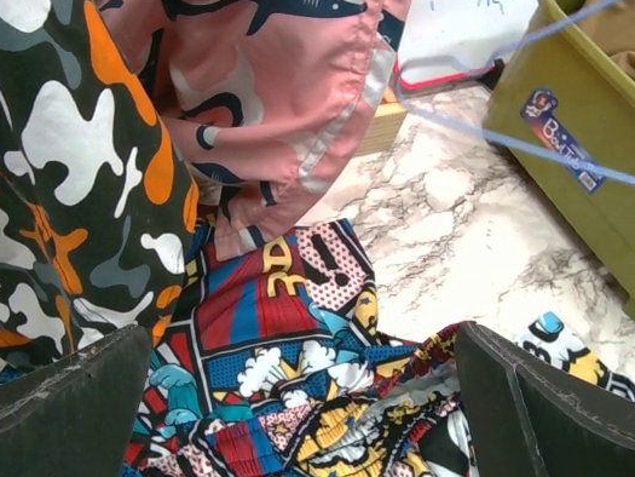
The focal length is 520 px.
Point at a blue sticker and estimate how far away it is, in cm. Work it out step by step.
Location: (550, 131)
Edge pixels: (530, 96), (599, 187)
Span in the image = sqrt((599 - 530)**2 + (187 - 96)**2) = 114 px
Real span ~ 11.9 cm
Depth = focal length * real span / span in the image = 520 * 11.9 / 114 = 54.3 cm
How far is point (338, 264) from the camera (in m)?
0.454
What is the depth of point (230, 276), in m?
0.397
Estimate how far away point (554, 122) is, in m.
0.527
